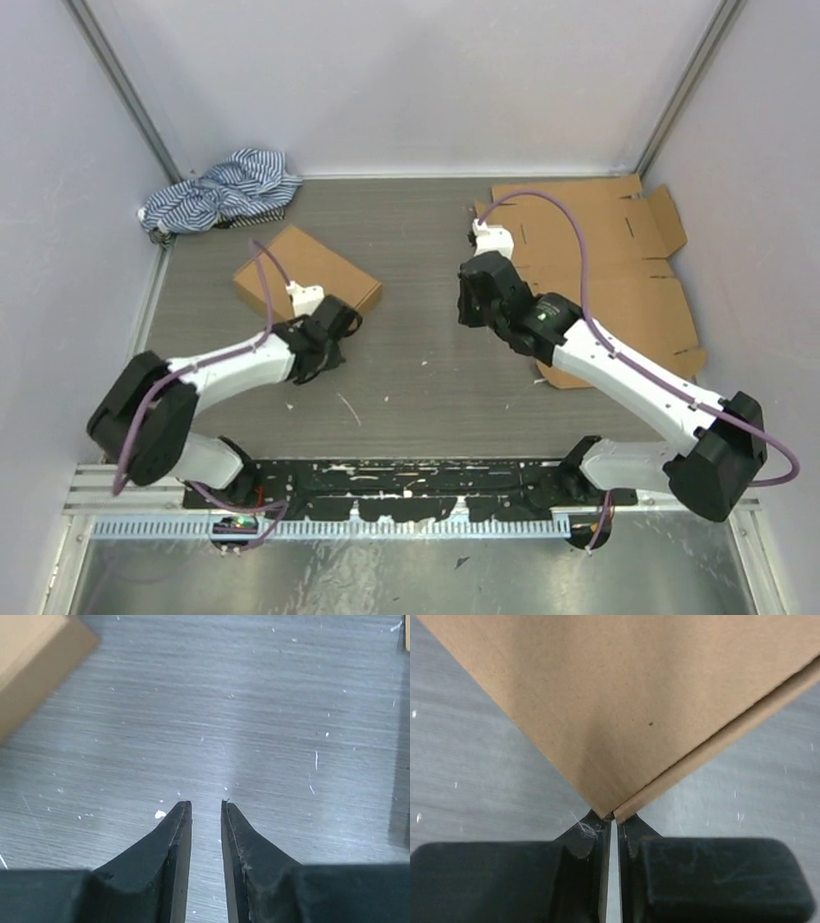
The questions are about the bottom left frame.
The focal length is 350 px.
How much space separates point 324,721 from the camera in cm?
31.0

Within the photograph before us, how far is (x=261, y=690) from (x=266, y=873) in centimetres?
26.5

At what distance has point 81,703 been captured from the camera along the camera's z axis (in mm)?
346

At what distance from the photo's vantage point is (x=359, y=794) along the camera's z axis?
0.304 meters

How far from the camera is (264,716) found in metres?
0.318

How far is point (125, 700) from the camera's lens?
1.113 ft

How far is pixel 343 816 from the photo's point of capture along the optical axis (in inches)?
12.06

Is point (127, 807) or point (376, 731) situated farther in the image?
point (127, 807)

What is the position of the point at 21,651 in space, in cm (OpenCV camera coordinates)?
(-15.2, -9.8, 28.5)

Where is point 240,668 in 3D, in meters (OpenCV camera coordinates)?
(0.033, -0.093, 0.322)

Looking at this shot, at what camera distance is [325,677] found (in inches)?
12.19

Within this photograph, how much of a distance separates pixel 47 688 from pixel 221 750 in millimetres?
180

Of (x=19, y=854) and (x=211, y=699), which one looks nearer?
(x=211, y=699)

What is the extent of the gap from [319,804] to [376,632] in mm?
160

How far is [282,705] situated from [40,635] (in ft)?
0.703

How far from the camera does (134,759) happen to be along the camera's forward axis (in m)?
0.337

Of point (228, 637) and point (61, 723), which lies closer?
point (228, 637)

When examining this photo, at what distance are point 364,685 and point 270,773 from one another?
114 mm

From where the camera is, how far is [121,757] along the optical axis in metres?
0.339

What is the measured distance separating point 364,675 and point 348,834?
0.465 ft

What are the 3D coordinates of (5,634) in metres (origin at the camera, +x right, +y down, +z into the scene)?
(-0.167, -0.113, 0.288)
